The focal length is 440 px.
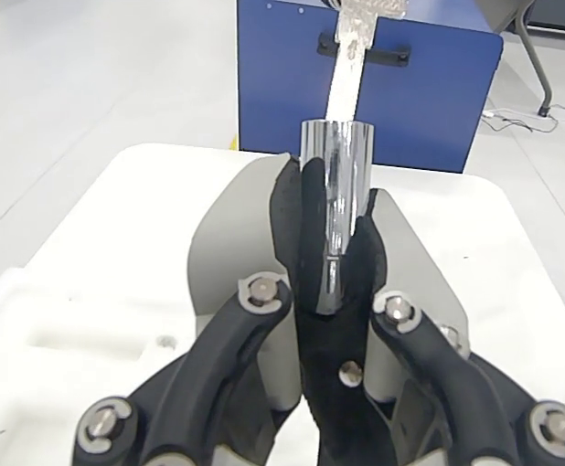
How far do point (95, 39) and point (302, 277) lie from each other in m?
3.15

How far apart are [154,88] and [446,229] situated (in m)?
2.05

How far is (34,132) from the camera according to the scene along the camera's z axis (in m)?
1.88

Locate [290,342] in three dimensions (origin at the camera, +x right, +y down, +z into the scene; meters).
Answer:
(0.002, 0.023, 0.096)

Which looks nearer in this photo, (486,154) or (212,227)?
(212,227)

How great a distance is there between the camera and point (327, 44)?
2.057 ft

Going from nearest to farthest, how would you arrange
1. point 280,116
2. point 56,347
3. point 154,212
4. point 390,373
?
point 390,373, point 56,347, point 154,212, point 280,116

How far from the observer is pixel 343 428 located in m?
0.11

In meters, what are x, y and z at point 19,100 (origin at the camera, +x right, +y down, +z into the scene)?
(-1.217, -0.612, 2.095)

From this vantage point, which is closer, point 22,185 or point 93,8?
point 22,185

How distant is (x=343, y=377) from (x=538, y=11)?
15.111 ft

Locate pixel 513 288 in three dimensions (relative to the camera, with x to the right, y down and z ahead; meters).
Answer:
(0.269, 0.066, 0.489)

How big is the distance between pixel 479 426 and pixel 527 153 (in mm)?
2302

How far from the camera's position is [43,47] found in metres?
2.62

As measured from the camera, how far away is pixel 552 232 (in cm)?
155.0

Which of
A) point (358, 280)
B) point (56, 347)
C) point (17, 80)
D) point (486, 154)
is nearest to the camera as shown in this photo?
point (358, 280)

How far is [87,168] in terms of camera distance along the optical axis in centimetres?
169.9

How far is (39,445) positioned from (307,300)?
29.5cm

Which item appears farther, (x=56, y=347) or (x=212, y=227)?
(x=56, y=347)

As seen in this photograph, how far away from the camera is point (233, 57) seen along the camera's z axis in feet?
8.73

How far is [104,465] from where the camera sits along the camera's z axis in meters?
0.07

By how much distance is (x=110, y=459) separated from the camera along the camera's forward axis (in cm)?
7.1

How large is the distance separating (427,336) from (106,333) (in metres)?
0.36
